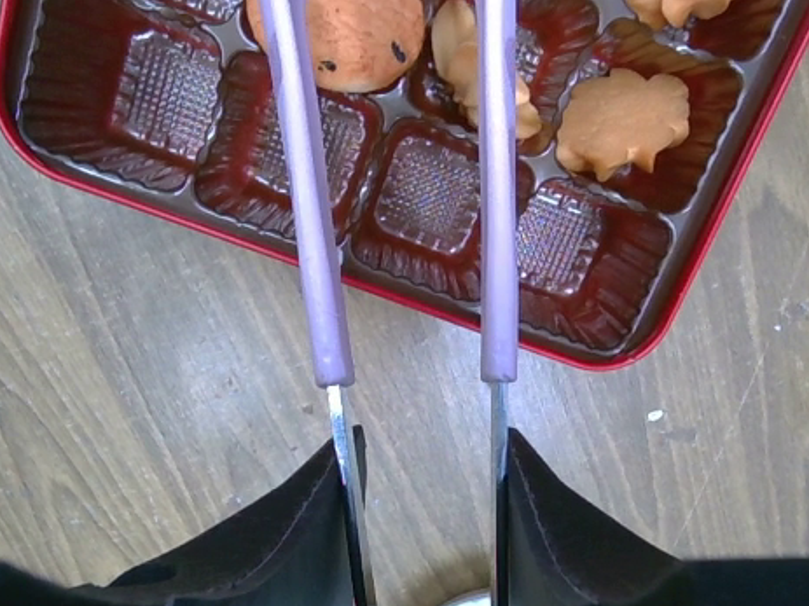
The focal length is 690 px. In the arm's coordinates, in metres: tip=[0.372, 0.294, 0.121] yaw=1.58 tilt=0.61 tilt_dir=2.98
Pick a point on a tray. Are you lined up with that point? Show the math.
Tray: at (131, 91)
Spot straight below the gripper: (405, 332)
Error right in the image ≈ -0.082 m
Error up in the image ≈ 0.081 m
Image right, in the arm's axes = (cos(yaw), sin(yaw)) = (cos(1.58), sin(1.58)) = (-0.009, 1.000)
Image up, in the arm's axes = (-sin(yaw), cos(yaw)) = (-1.000, -0.009)
Move = error right × image right + error up × image up = -0.082 × (-0.009, 1.000) + 0.081 × (-1.000, -0.009) = (-0.080, -0.083) m
Goal = tip + move = (0.372, 0.294) + (-0.080, -0.083) = (0.292, 0.211) m
Distance to move = √((-0.080)² + (-0.083)²) = 0.115 m
Lined up (within 0.02 m)? 0.115 ≥ 0.02, so no
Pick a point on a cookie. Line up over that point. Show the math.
Cookie: at (366, 18)
Spot straight below the gripper: (405, 332)
Error right in the image ≈ -0.010 m
Error up in the image ≈ 0.092 m
Image right, in the arm's axes = (cos(yaw), sin(yaw)) = (cos(1.58), sin(1.58)) = (-0.009, 1.000)
Image up, in the arm's axes = (-sin(yaw), cos(yaw)) = (-1.000, -0.009)
Move = error right × image right + error up × image up = -0.010 × (-0.009, 1.000) + 0.092 × (-1.000, -0.009) = (-0.092, -0.011) m
Goal = tip + move = (0.372, 0.294) + (-0.092, -0.011) = (0.280, 0.283) m
Distance to move = √((-0.092)² + (-0.011)²) = 0.093 m
Lined up before moving (within 0.02 m)? 0.093 ≥ 0.02, so no
